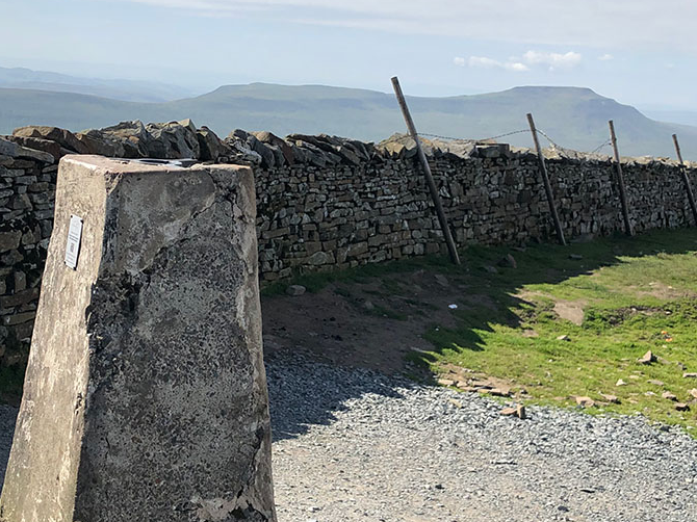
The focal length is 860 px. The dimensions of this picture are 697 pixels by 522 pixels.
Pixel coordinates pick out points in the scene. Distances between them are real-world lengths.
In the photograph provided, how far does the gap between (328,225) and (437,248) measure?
392 cm

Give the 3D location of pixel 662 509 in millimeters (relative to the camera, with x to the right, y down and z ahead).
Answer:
(3188, 2531, 8948)

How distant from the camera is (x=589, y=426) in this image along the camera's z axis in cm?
1108

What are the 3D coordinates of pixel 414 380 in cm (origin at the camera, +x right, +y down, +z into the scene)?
(94, 171, 1243)

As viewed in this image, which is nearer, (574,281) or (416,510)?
(416,510)

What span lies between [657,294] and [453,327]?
5.65 m

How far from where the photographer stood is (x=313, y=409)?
1089 cm

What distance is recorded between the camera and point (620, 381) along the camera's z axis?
13.0 meters

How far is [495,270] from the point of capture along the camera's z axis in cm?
1928

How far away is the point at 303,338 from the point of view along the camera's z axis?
13.2 meters

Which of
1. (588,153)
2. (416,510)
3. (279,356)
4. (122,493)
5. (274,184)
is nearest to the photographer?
(122,493)

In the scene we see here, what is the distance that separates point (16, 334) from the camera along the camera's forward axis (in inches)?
394

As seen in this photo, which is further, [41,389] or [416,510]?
[416,510]

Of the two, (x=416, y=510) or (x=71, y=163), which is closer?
(x=71, y=163)

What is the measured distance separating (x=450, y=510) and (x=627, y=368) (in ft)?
20.4

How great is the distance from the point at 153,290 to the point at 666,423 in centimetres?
881

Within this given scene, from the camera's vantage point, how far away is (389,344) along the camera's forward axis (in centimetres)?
1365

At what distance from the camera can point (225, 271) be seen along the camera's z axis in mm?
4673

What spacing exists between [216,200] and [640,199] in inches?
1048

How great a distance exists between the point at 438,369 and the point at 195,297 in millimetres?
8745

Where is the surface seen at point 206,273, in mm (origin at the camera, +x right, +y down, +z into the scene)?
(-768, 70, 4608)

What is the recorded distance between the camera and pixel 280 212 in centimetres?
1535

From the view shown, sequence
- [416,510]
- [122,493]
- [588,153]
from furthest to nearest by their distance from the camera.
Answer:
[588,153] → [416,510] → [122,493]
